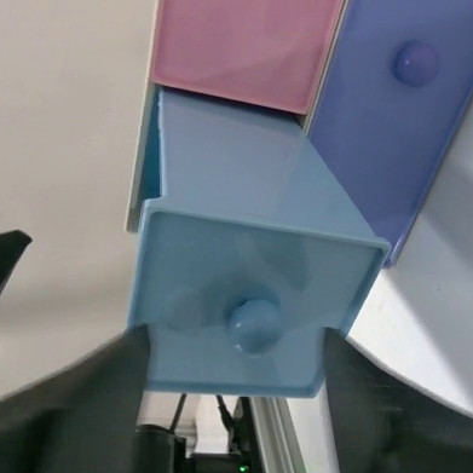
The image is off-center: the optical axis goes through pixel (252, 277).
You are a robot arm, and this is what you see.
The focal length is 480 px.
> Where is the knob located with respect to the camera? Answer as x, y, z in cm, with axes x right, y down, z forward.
[0.1, 1.5, 15.0]
